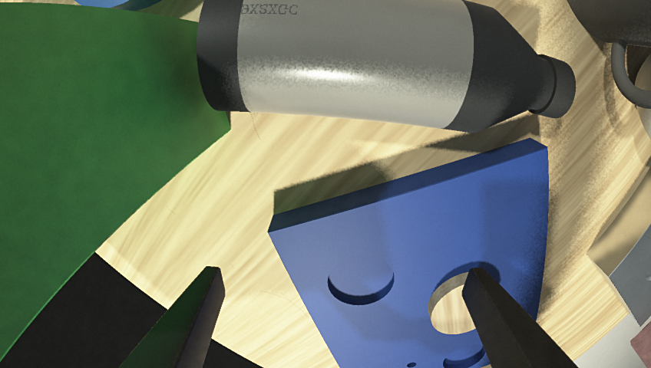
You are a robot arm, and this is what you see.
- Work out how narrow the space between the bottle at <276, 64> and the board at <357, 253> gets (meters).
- Roughly 0.022 m
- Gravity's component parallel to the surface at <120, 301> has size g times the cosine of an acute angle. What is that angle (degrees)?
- Roughly 0 degrees
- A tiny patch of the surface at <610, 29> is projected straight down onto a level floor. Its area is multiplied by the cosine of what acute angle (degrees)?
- Roughly 90 degrees
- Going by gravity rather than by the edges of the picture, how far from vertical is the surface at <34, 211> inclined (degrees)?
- Roughly 0 degrees
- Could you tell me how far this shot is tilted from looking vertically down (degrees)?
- Roughly 23 degrees
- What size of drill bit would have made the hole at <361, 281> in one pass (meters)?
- Roughly 0.040 m
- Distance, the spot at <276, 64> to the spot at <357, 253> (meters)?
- Roughly 0.113 m
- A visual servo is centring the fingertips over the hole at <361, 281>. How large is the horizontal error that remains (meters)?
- Roughly 0.044 m
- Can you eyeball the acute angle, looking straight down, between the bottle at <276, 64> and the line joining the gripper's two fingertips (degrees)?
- Roughly 3 degrees
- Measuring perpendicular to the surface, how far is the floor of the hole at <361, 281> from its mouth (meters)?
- Roughly 0.005 m
